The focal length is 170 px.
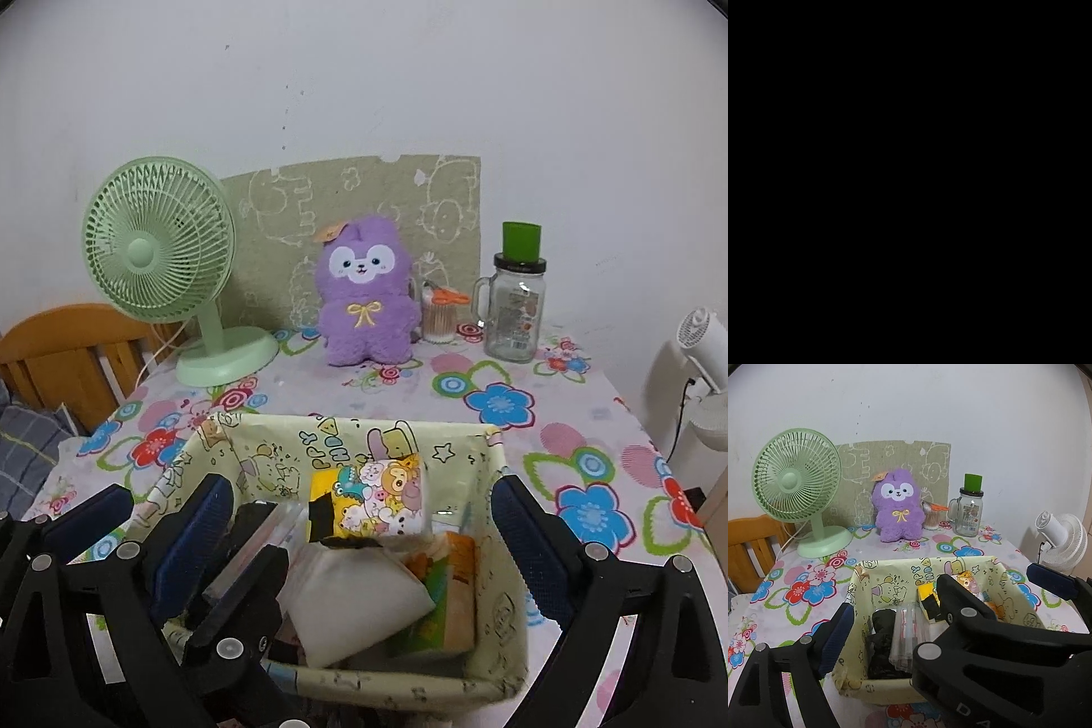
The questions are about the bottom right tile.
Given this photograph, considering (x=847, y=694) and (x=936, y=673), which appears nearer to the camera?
(x=936, y=673)

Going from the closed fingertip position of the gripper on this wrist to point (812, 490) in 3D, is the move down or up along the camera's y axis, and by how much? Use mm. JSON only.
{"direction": "up", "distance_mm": 164}

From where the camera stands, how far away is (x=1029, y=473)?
0.57m

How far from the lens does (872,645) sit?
0.560ft

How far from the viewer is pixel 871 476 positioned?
508 millimetres

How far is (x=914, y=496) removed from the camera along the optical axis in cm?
47.3

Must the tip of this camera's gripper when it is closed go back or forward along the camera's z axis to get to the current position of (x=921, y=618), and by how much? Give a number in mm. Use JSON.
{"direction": "forward", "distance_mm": 67}

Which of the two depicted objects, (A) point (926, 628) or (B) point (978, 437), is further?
(B) point (978, 437)

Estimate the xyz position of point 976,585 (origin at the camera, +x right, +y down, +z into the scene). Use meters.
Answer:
(0.081, 0.046, 0.194)

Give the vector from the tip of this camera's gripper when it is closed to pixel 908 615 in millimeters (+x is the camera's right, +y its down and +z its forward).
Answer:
(1, 41, 74)

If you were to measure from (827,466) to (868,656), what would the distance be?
1.115 feet

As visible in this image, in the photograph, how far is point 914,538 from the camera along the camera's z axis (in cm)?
47.3

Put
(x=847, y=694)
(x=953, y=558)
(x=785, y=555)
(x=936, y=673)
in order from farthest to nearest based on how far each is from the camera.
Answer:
1. (x=785, y=555)
2. (x=953, y=558)
3. (x=847, y=694)
4. (x=936, y=673)

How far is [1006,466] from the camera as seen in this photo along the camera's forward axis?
0.55m

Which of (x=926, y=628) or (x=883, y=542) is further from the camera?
(x=883, y=542)

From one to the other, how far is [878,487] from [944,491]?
233mm

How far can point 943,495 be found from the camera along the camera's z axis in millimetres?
579

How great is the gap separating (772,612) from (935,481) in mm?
583

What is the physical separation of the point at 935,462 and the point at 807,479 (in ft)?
1.30

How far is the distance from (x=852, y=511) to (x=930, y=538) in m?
0.28

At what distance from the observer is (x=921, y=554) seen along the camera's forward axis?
413 millimetres

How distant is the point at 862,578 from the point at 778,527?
490mm

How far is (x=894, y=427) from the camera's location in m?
0.44

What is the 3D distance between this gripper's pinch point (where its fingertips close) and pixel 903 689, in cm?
6.5

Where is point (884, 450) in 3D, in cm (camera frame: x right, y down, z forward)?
(-7.9, -29.9, 47.5)

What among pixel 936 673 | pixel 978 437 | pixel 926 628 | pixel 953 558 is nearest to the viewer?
pixel 936 673

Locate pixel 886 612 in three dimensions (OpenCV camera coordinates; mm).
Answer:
(-32, 90, 220)
